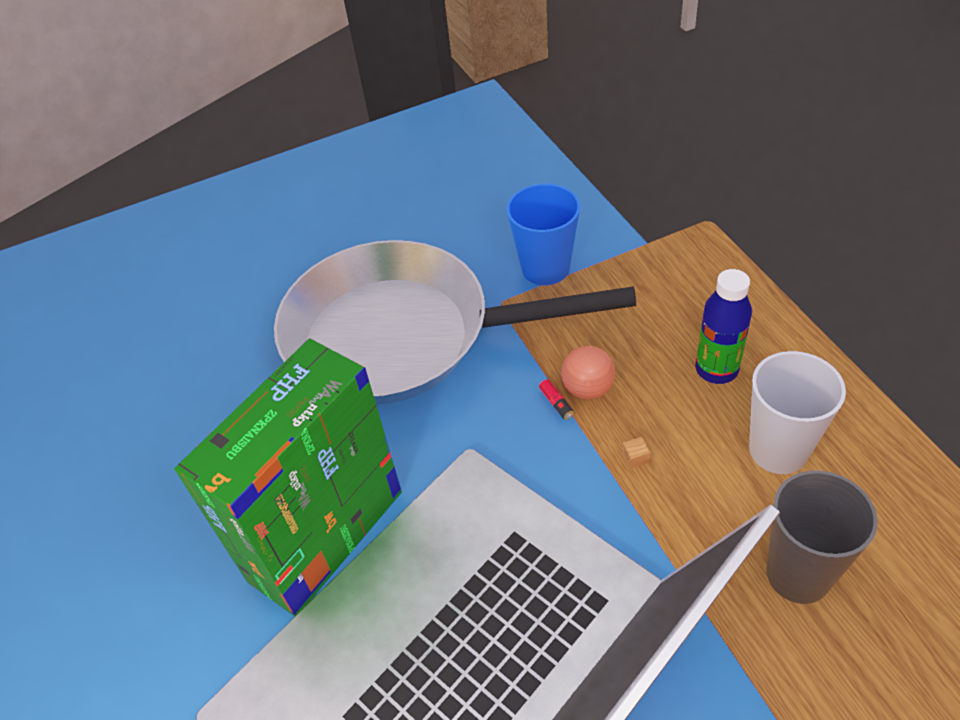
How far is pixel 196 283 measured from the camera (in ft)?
3.66

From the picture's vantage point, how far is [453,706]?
735mm

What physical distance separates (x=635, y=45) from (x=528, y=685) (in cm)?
266.3

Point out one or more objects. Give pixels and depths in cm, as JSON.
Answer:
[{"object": "bottle", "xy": [724, 329], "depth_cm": 87.6}]

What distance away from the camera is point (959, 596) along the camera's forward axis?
77.0 centimetres

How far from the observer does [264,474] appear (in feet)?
2.22

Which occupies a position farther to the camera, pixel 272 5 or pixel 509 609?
pixel 272 5

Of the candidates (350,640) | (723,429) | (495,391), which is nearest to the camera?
(350,640)

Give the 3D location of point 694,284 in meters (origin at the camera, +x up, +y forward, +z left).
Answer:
(0.089, 1.038, -0.254)

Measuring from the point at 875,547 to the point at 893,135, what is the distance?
211.7cm

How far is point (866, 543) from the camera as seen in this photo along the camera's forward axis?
0.69 meters

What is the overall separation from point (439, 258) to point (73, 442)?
0.46 m

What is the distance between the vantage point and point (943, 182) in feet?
7.92

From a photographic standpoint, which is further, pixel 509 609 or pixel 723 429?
pixel 723 429

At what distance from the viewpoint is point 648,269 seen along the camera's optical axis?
41.76 inches

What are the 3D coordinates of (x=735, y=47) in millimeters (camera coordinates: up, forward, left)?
(1043, 2926, -853)

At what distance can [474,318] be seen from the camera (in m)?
1.00

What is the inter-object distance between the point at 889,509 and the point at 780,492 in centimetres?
17.7
